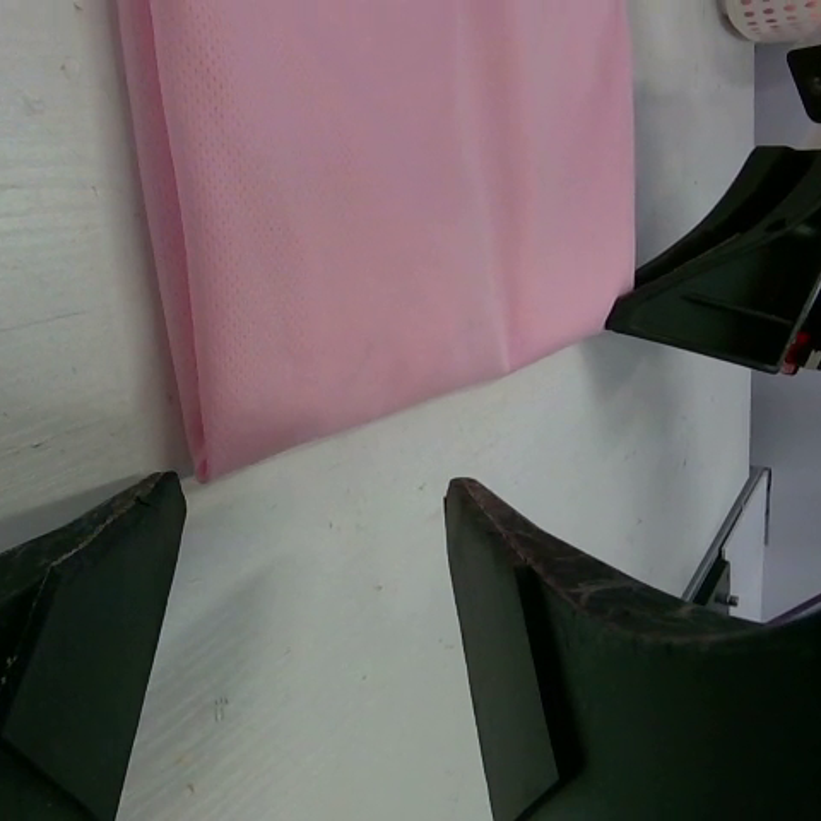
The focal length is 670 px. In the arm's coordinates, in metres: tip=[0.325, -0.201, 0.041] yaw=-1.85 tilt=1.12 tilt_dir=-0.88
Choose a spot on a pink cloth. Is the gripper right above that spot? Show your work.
Pink cloth: at (389, 183)
Going straight down, the gripper lands at: (227, 481)
Gap right in the image ≈ 0.042 m
Gap up in the image ≈ 0.079 m
Image right, in the arm's axes = (cos(yaw), sin(yaw)) = (cos(-1.85), sin(-1.85)) = (-0.276, -0.961)
Image up, in the arm's axes = (-sin(yaw), cos(yaw)) = (0.961, -0.276)
Move = gap right · image right + gap up · image up = 0.042 · (-0.276, -0.961) + 0.079 · (0.961, -0.276) = (0.064, -0.062) m
Goal = tip + move = (0.325, -0.201) + (0.064, -0.062) = (0.389, -0.263) m
Distance to move = √(0.064² + (-0.062)²) = 0.089 m
Lined up (within 0.02 m)? 0.089 ≥ 0.02, so no
